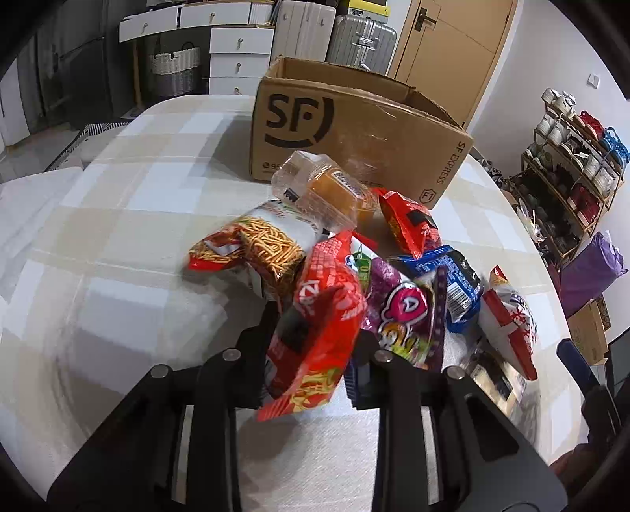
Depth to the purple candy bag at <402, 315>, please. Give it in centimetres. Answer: 12.2 cm
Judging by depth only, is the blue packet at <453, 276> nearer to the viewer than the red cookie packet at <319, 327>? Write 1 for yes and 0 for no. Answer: 0
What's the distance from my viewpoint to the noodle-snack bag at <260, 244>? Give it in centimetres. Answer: 11.2 cm
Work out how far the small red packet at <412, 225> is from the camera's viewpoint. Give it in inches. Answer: 7.1 in
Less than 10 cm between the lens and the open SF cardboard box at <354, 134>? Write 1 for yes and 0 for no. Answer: 0
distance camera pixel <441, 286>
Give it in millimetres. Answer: 128 mm
